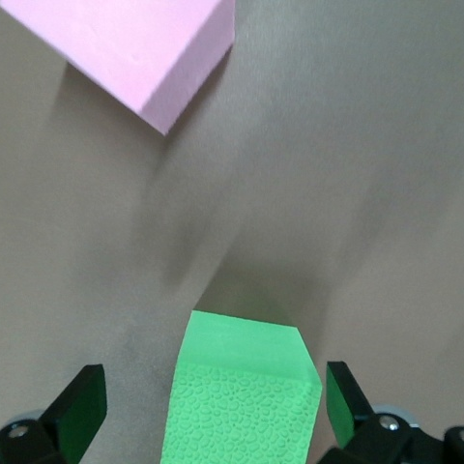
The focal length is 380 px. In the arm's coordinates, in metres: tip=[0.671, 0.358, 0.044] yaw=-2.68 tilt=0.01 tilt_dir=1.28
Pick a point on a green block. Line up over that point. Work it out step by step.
Green block: pixel (239, 396)
Spot straight below the gripper: (216, 369)
Error right in the image ≈ 0.010 m
Error up in the image ≈ -0.005 m
Image right, in the arm's axes = (cos(yaw), sin(yaw)) = (cos(-2.68), sin(-2.68)) = (-0.895, -0.445)
Image up, in the arm's axes = (-sin(yaw), cos(yaw)) = (0.445, -0.895)
Move = error right × image right + error up × image up = 0.010 × (-0.895, -0.445) + (-0.005) × (0.445, -0.895) = (-0.011, 0.000) m
Goal = tip + move = (0.671, 0.358) + (-0.011, 0.000) = (0.660, 0.358) m
Distance to move = √((-0.011)² + 0.000²) = 0.011 m
Lined up already (within 0.02 m)? 0.011 < 0.02, so yes
